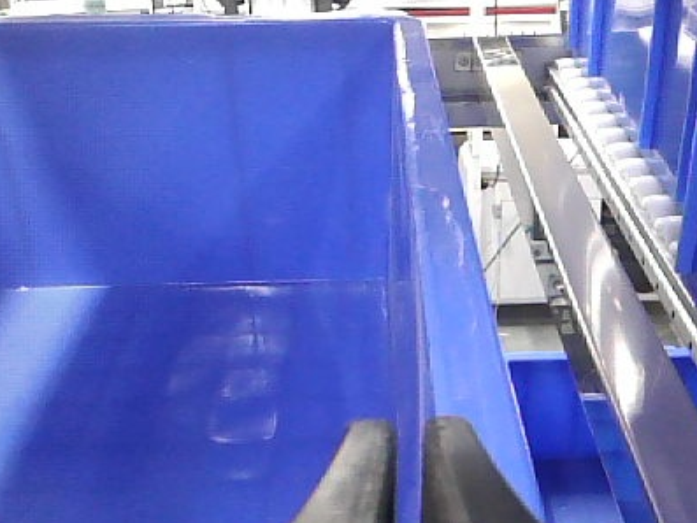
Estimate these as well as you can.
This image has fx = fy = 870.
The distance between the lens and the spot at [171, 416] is 0.45 m.
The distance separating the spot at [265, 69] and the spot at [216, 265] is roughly 0.13 m.
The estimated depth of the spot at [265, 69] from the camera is 0.50 m.
